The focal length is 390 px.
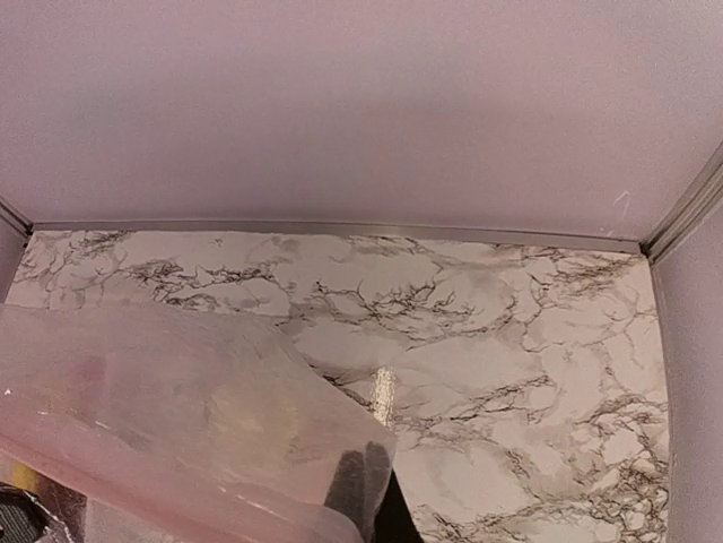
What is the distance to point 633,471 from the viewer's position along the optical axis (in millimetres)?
331

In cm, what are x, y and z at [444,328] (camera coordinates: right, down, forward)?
(10.9, 7.1, 44.6)

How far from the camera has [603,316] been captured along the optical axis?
0.425 metres

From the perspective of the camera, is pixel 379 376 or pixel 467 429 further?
pixel 379 376

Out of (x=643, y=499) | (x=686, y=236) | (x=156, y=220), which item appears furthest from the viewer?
(x=156, y=220)

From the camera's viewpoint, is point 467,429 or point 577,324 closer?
point 467,429

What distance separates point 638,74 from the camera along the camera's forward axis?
260mm

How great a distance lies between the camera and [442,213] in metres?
0.501

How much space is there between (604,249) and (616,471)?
29.7cm

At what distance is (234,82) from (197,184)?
7.84 inches

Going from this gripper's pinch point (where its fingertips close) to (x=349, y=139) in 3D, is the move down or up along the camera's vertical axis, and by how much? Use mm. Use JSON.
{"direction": "up", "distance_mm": 191}

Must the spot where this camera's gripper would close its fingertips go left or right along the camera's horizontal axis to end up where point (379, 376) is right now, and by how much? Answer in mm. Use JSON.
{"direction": "right", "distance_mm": 29}

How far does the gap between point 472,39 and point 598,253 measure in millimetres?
348

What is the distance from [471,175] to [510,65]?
15.4 cm

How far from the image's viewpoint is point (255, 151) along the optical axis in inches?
17.27

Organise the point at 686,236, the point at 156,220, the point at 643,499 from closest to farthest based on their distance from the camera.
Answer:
the point at 643,499, the point at 686,236, the point at 156,220

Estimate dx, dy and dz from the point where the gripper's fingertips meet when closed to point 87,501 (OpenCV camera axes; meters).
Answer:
(-0.234, 0.153, 0.151)

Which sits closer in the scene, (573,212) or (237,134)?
(237,134)

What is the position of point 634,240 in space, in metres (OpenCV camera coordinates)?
(0.418, -0.041, 0.472)

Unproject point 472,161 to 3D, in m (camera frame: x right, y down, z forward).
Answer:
(0.134, -0.119, 0.409)

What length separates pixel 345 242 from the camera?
51.7 cm

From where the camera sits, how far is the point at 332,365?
44.2 centimetres

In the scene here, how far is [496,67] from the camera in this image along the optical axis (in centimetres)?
29.9

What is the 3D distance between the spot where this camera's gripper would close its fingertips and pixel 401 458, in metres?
0.331

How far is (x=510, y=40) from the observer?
0.271 meters

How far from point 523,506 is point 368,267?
343 millimetres

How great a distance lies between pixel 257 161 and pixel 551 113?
0.338 m
